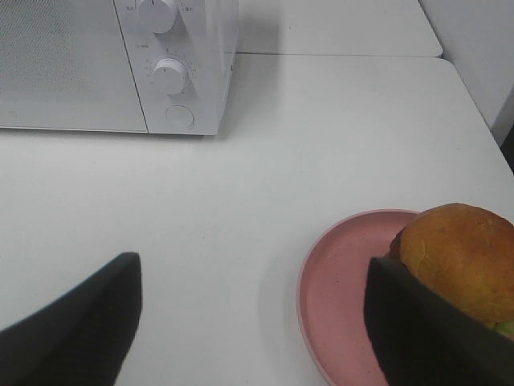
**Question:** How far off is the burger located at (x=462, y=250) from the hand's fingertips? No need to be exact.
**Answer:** ~22 centimetres.

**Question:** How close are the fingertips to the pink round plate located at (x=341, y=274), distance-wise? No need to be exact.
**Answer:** ~29 centimetres.

